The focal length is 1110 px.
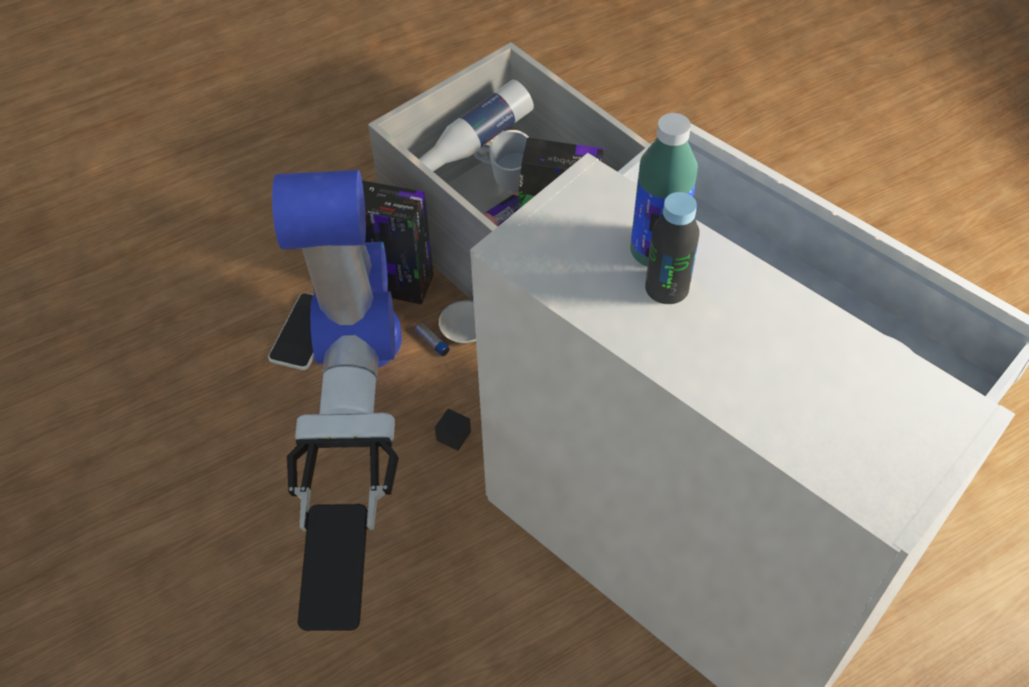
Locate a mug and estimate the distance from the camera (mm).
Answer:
(506,158), 1914 mm

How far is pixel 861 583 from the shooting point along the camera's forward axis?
1035 millimetres

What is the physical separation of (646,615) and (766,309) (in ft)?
1.72

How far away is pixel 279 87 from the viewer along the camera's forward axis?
84.02 inches

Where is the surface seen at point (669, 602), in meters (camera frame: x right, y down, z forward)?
(0.193, 0.323, 1.377)

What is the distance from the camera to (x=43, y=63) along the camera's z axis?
2.18 meters

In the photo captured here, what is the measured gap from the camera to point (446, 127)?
187.3cm

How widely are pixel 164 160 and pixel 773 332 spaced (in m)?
1.32

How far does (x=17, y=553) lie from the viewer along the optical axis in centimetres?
155.9

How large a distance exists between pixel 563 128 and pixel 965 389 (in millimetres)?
970

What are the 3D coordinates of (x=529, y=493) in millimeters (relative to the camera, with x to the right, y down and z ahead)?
(20, 200, 1475)

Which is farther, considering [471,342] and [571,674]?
[471,342]

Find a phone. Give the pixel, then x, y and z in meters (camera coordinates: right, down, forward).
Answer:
(295,337), at (-0.350, -0.010, 1.768)

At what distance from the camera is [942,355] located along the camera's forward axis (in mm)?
1208

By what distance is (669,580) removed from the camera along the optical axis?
133.5cm

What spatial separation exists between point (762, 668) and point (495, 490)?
1.451ft

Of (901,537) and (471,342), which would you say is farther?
(471,342)

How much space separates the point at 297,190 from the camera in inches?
51.70

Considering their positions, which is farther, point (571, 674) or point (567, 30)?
point (567, 30)
